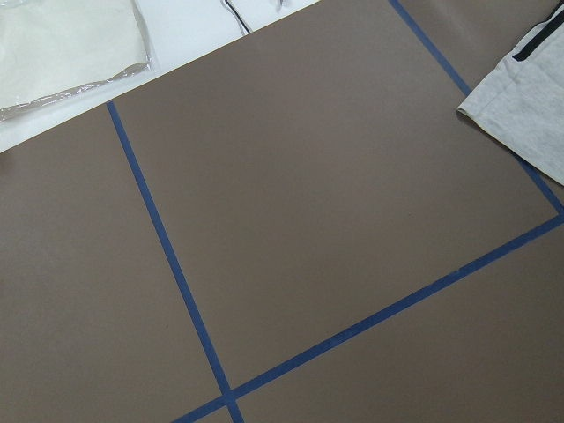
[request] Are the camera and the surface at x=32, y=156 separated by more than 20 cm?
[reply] yes
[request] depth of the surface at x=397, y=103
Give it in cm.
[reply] Roughly 50.2 cm from the viewpoint.
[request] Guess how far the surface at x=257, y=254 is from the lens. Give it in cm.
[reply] It's about 45.8 cm away.
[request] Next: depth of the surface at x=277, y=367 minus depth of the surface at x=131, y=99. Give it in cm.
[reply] Estimated -12.6 cm.
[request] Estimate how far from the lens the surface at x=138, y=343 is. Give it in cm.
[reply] Its depth is about 43.9 cm.
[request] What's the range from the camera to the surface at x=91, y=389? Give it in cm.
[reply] Looks like 42.9 cm.
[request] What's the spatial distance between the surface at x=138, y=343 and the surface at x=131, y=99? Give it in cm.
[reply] Approximately 31.3 cm.
